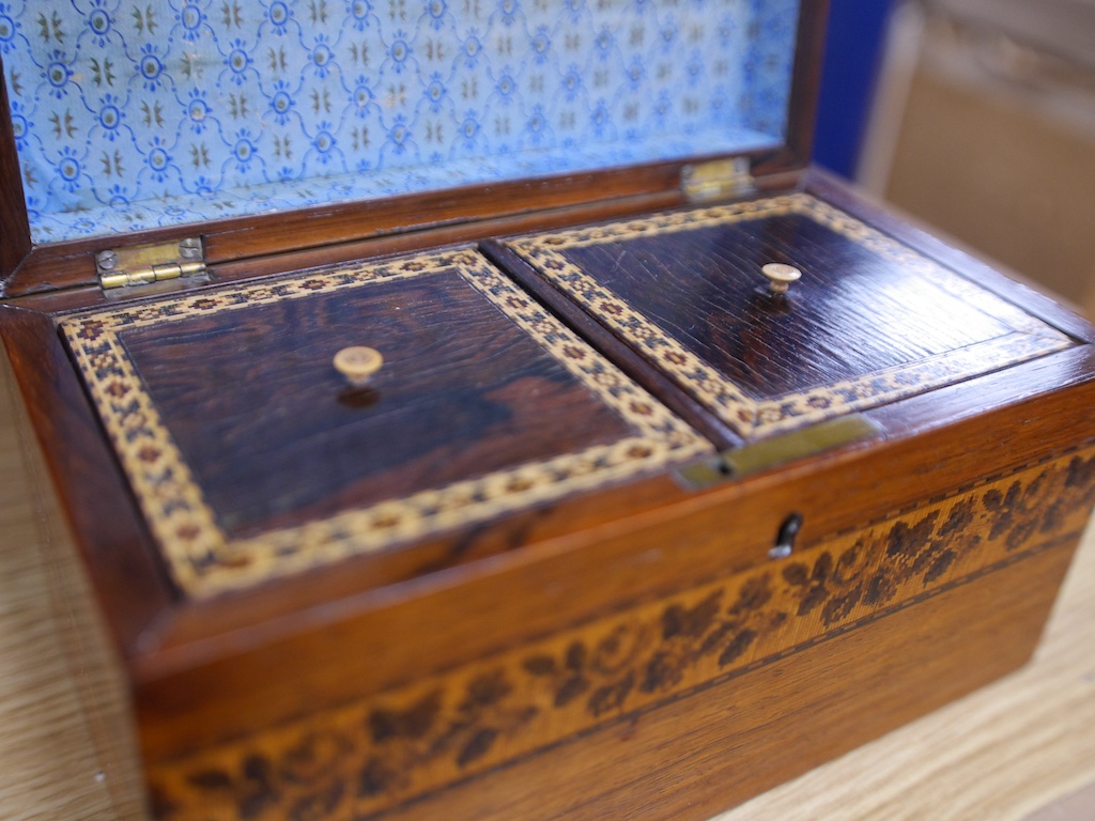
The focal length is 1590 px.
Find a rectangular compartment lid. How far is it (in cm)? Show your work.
Position in the image: (793, 334)
Endpoints: (509, 242), (1075, 343)
Apparent span = sqrt((1075 - 509)^2 + (343 - 242)^2) = 575 px
Real span: about 11.7 cm
Distance from the camera = focal length * real span / apparent span = 1590 * 11.7 / 575 = 32.4 cm
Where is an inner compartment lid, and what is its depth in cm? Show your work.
Position in the image: (337, 443)
Endpoints: (105, 424), (696, 434)
Apparent span = sqrt((696 - 105)^2 + (434 - 424)^2) = 591 px
Real span: about 10.4 cm
Distance from the camera = focal length * real span / apparent span = 1590 * 10.4 / 591 = 28.0 cm
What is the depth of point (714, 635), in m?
0.287
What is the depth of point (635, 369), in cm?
29.7
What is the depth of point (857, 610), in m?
0.308
